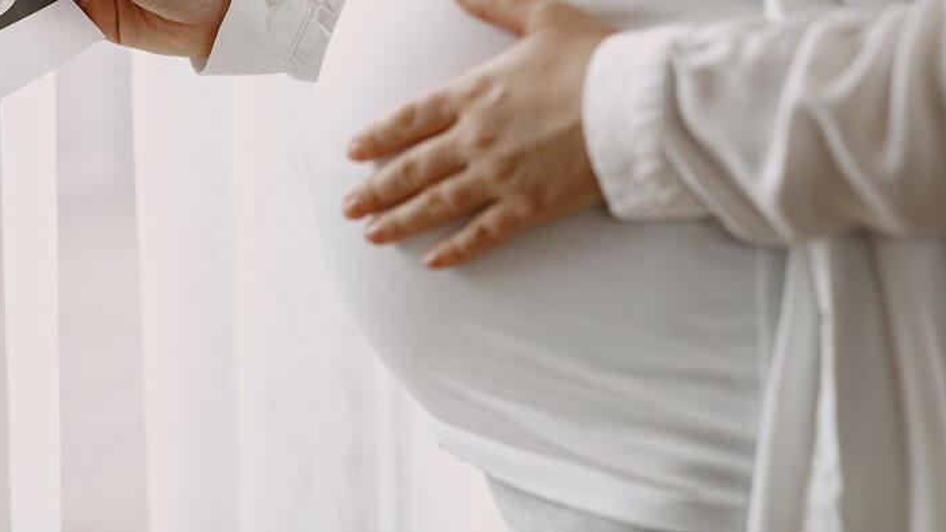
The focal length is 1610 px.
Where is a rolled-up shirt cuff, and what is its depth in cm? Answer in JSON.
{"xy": [634, 126], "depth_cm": 76.0}
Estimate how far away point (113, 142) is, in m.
1.425
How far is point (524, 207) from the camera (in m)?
0.795
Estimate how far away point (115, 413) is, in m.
1.437
